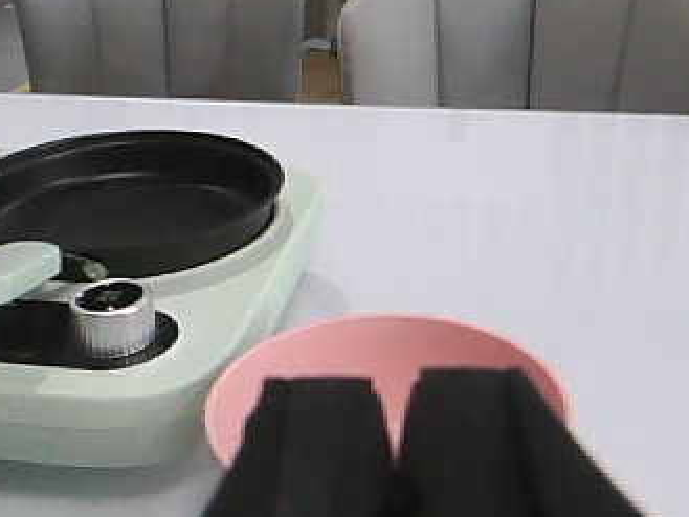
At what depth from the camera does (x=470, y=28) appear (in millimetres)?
1322

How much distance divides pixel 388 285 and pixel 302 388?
0.49 m

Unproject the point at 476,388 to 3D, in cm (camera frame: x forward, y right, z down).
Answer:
(10.8, 1.4, 1.3)

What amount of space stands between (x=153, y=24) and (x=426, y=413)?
1782 millimetres

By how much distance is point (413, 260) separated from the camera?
2.063 feet

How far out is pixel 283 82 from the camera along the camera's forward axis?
1.75 m

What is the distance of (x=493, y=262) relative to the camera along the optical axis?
62.4 cm

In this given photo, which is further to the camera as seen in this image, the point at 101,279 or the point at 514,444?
the point at 101,279

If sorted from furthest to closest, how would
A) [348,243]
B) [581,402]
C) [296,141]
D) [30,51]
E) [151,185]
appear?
[30,51]
[296,141]
[348,243]
[151,185]
[581,402]

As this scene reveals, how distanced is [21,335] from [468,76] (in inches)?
39.14

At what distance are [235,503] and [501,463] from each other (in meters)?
0.02

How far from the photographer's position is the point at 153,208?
1.843 feet

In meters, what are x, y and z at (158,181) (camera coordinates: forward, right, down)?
(0.594, -0.107, -0.045)

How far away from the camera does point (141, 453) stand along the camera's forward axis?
40.5 centimetres

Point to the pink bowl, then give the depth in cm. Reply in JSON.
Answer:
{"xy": [388, 356], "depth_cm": 43.4}

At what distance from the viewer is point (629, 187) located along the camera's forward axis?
28.76 inches

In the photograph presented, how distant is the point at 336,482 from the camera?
3.63 inches

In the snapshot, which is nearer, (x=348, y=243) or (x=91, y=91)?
(x=348, y=243)
